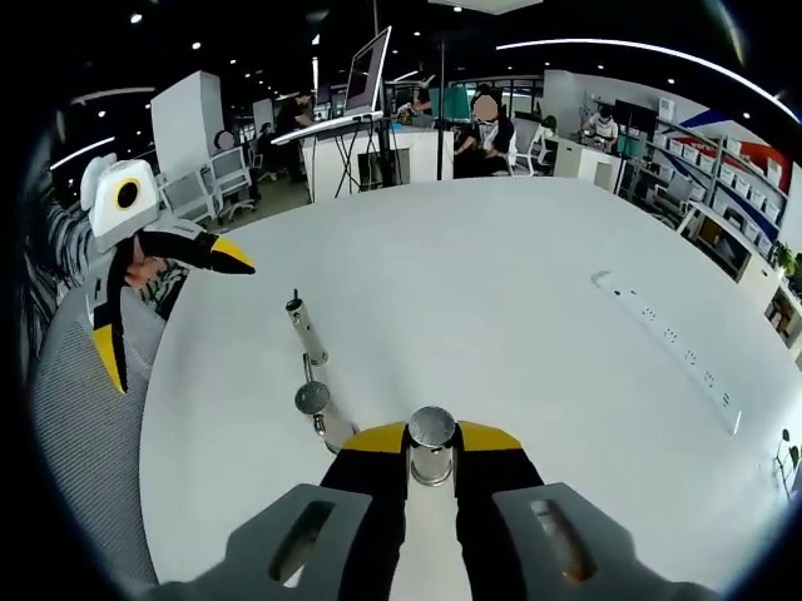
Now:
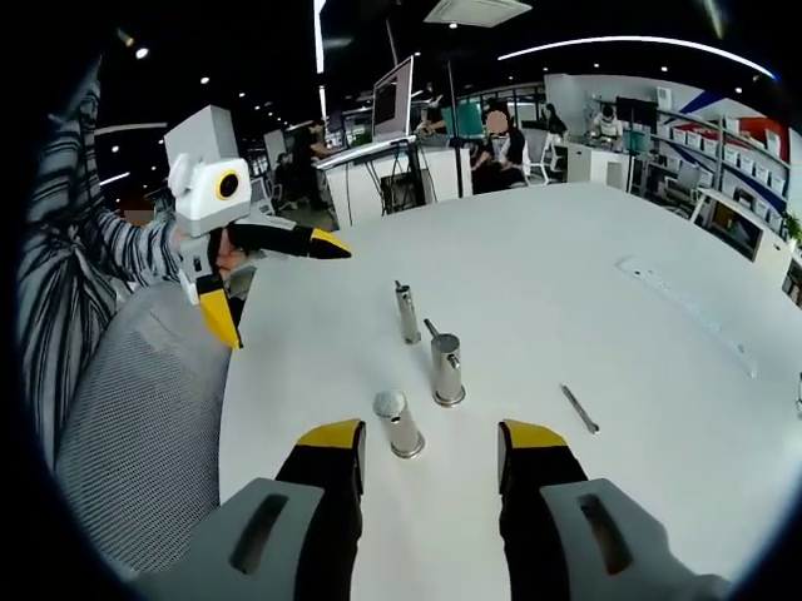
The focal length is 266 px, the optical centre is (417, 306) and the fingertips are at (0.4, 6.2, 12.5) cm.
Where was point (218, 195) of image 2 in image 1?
[118, 207]
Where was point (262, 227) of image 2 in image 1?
[167, 234]
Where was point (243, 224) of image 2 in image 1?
[151, 231]
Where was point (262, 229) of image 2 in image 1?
[168, 237]
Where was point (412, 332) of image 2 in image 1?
[315, 350]
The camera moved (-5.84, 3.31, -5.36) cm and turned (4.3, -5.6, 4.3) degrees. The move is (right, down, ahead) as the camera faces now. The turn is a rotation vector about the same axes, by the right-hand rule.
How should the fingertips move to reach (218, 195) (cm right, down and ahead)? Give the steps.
Match in image 1: (118, 207)
Lens distortion: too large to triangulate
Depth by eye ≈ 16.5 cm
Right of the camera ≈ -17.0 cm
Down from the camera ≈ -9.4 cm
From the fingertips = (right, down, depth) − fingertips = (-17.0, -9.4, 16.5) − (0.4, 6.2, 12.5) = (-17.4, -15.6, 4.0) cm
Between the fingers? no
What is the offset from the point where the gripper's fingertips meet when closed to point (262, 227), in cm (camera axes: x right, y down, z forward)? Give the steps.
Match in image 1: (167, 234)
Lens distortion: too large to triangulate
Depth by eye ≈ 22.3 cm
Right of the camera ≈ -15.4 cm
Down from the camera ≈ -7.8 cm
From the fingertips = (right, down, depth) − fingertips = (-15.4, -7.8, 22.3) − (0.4, 6.2, 12.5) = (-15.8, -14.0, 9.8) cm
Between the fingers? no
